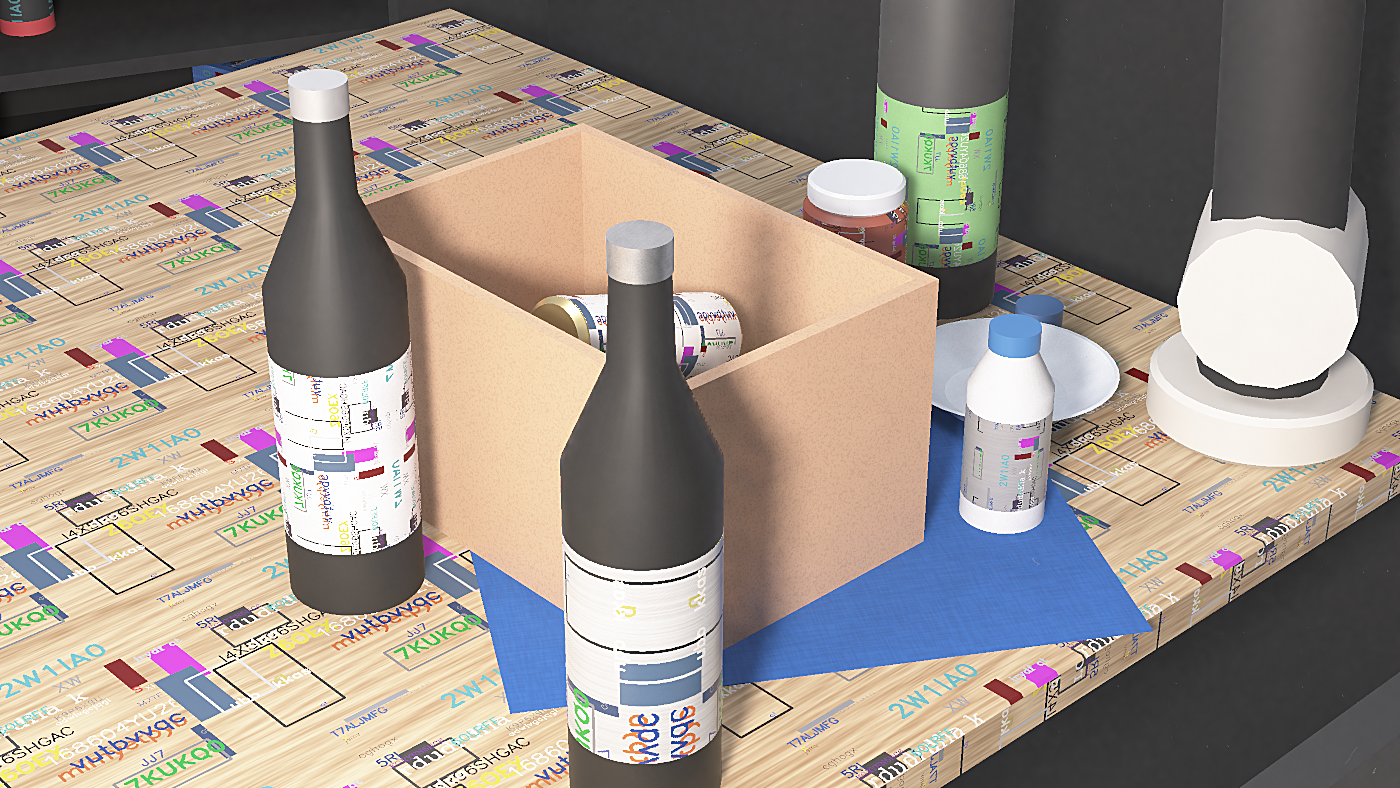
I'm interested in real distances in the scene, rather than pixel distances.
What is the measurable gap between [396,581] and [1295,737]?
2.824ft

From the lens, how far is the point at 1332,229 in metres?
1.403

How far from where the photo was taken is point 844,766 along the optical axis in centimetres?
118.9

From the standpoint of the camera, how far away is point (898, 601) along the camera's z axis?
1.317 metres

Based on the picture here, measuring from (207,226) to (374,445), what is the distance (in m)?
0.546

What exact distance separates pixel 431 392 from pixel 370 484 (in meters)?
0.088

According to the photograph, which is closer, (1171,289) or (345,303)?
(345,303)

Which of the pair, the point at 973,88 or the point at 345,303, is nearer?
the point at 345,303

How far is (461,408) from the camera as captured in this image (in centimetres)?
131.7

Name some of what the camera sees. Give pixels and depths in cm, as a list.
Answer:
- bottle [341,377]: 123.1 cm

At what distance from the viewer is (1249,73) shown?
1.363 metres

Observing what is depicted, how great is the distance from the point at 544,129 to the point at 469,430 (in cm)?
63.7

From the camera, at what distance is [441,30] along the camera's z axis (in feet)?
6.917

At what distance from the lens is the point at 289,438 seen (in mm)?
1260

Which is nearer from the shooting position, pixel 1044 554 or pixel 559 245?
pixel 1044 554

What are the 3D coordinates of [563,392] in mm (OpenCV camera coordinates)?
(-72, -1, 1236)

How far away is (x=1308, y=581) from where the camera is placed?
1.795m

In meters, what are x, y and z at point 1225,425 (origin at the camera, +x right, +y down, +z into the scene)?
(0.320, 0.019, 1.436)
